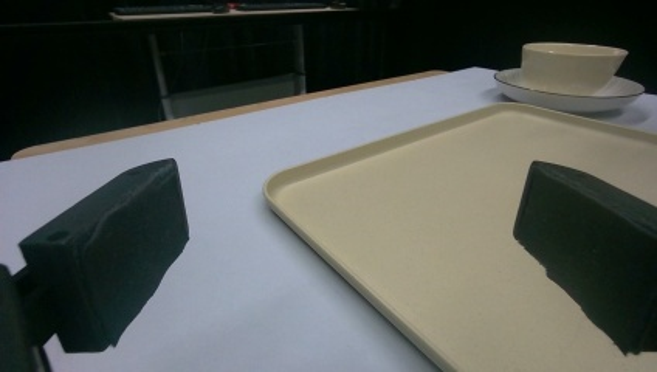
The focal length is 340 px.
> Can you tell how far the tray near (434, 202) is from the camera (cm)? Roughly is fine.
26
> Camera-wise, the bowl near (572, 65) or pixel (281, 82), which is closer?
bowl near (572, 65)
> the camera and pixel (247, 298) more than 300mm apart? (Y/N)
N
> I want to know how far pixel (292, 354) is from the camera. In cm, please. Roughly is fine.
15
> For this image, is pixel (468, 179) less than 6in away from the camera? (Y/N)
N
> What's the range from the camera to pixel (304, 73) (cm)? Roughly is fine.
183
